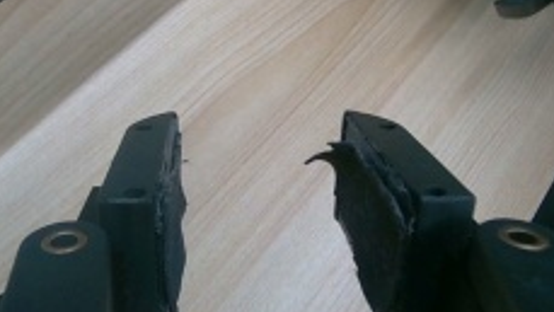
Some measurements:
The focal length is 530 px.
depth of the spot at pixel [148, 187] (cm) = 8.1
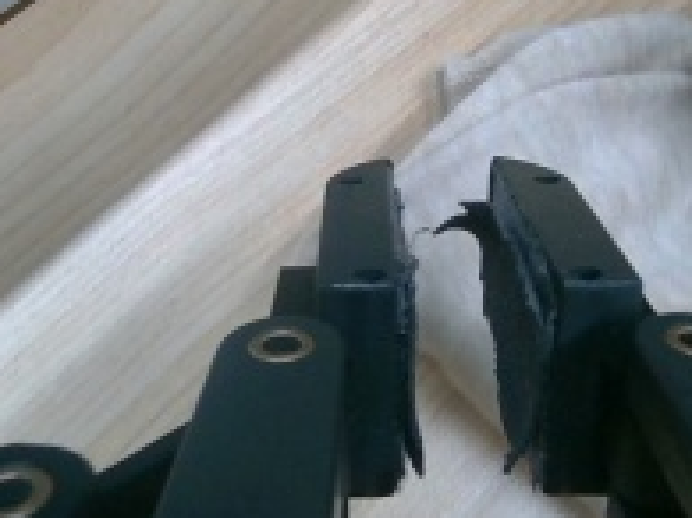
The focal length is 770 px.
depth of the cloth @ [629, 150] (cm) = 15.1
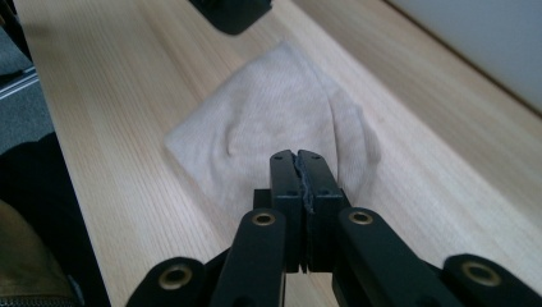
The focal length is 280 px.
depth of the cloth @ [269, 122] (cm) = 14.1
